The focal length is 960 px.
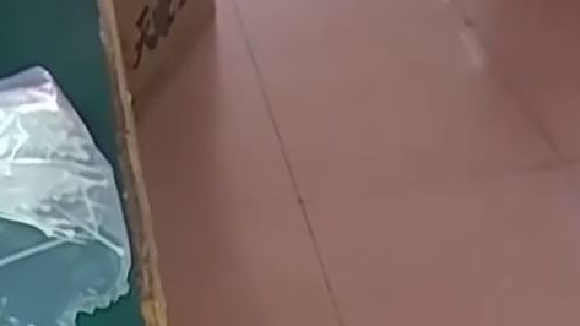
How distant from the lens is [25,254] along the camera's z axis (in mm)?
539

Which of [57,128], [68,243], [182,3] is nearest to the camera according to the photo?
[68,243]

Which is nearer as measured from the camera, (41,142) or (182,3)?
(41,142)

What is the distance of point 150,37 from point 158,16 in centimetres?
7.0

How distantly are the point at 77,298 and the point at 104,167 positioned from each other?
87mm

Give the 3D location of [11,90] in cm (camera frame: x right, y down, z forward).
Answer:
(-18.5, -4.9, 63.0)

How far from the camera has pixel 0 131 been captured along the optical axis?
57.5cm

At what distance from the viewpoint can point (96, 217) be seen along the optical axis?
0.55m

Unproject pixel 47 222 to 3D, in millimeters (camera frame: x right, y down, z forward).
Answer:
(-140, 34, 547)

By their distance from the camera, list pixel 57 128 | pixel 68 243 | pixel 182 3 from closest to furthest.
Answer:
pixel 68 243 < pixel 57 128 < pixel 182 3

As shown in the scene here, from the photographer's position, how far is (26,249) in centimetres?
54.5

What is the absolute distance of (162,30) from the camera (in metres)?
1.83

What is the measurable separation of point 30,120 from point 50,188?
1.81 inches

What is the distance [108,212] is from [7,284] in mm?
69

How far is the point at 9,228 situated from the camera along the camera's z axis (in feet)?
1.80

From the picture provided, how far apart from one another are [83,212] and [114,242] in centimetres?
3.5

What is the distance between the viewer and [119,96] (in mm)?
651

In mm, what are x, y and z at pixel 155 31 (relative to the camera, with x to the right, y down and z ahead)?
(-258, -252, 1826)

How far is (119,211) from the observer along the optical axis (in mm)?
541

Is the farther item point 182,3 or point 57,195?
point 182,3

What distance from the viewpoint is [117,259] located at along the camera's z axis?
519 millimetres
